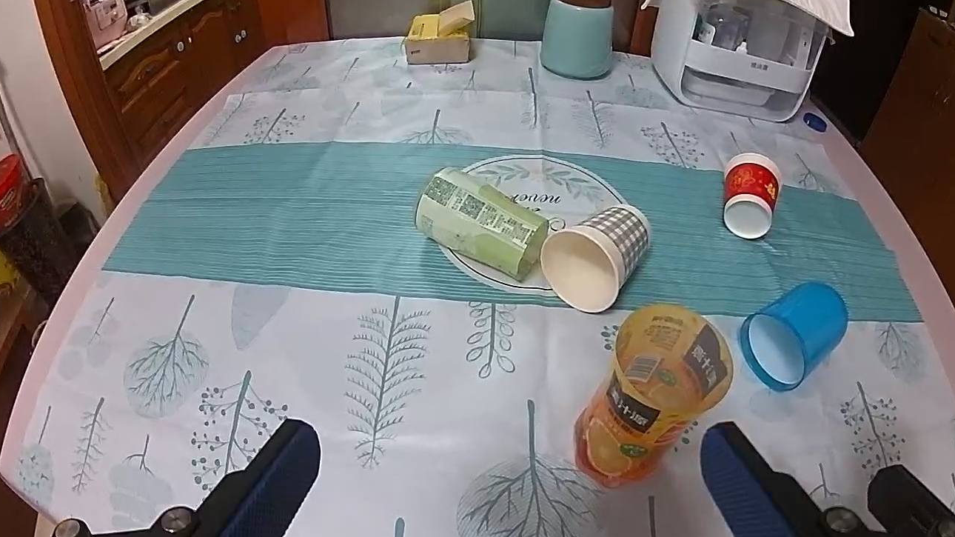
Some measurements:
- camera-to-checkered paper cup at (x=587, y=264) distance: 360mm
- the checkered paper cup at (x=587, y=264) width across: 65mm
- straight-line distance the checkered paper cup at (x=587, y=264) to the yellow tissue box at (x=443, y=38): 506mm
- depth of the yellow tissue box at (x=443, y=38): 651mm
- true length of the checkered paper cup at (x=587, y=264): 97mm
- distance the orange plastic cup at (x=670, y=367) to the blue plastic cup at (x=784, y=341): 177mm
